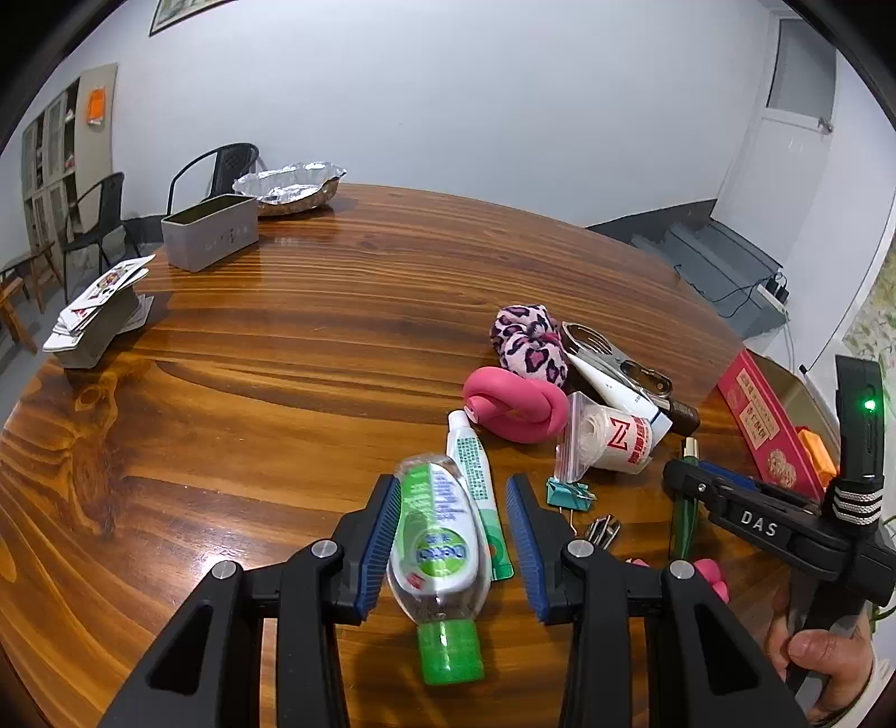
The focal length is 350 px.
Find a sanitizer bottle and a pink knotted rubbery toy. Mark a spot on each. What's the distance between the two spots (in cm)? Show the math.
Sanitizer bottle: pixel (440, 562), depth ≈ 11.1 cm
Pink knotted rubbery toy: pixel (524, 410), depth ≈ 17.9 cm
Gap across the image ≈ 6.6 cm
Depth gap = 17.9 - 11.1 = 6.8 cm
Distance = sqrt(gap across the image^2 + depth gap^2) = sqrt(6.6^2 + 6.8^2) = 9.5 cm
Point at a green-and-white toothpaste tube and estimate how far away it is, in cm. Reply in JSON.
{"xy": [465, 448], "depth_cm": 18.2}
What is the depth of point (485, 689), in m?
0.106
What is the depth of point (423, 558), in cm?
11.2
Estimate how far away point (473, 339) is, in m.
0.274
